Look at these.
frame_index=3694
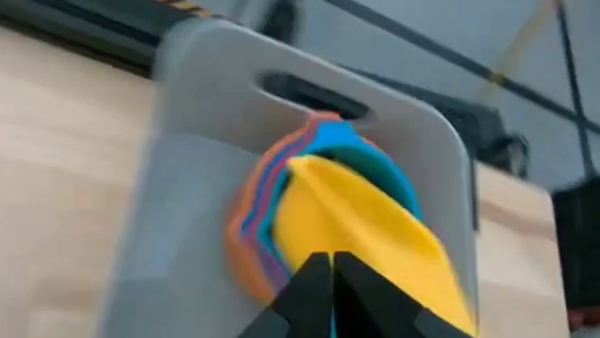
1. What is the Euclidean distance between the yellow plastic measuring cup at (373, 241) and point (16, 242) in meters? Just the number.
0.148
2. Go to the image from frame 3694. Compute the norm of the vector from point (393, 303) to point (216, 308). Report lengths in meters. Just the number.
0.149
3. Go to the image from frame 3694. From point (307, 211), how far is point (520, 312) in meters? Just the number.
0.221
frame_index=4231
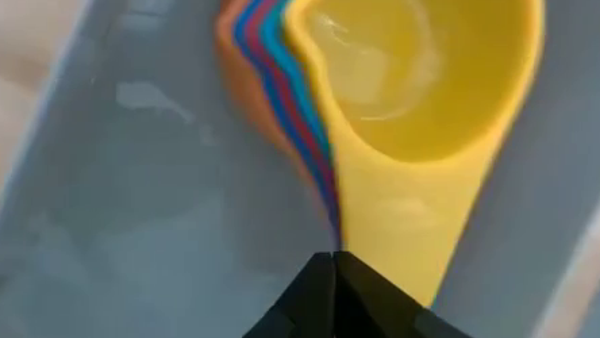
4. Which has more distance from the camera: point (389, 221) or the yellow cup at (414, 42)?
yellow cup at (414, 42)
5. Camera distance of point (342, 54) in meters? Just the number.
0.147
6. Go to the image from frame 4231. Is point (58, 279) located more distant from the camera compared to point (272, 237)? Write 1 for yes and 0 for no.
0
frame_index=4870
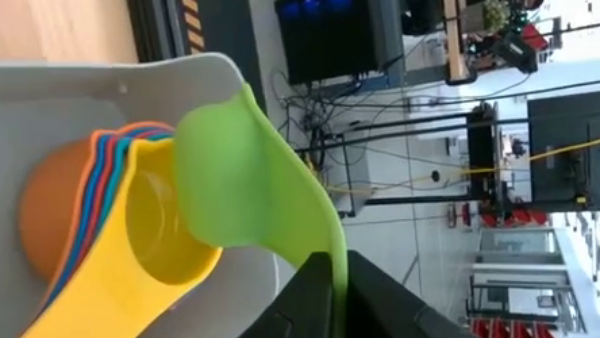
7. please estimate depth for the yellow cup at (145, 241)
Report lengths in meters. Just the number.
0.174
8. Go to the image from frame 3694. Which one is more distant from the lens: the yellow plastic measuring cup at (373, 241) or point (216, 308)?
point (216, 308)
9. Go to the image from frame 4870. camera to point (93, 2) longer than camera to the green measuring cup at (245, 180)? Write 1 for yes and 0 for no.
1
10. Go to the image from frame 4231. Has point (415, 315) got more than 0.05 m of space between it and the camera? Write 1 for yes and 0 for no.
1
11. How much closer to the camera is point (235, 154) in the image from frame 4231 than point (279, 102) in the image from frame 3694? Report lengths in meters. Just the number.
0.044
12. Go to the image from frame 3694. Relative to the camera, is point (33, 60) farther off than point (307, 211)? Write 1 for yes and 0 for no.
1
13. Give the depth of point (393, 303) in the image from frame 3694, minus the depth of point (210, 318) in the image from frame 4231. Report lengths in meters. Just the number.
-0.094
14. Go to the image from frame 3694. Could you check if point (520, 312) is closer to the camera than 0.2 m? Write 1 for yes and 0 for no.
0
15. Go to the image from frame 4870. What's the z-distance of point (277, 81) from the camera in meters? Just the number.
2.207
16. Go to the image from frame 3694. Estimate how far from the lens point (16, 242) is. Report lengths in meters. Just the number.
0.179
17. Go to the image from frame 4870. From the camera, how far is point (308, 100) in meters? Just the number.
2.484
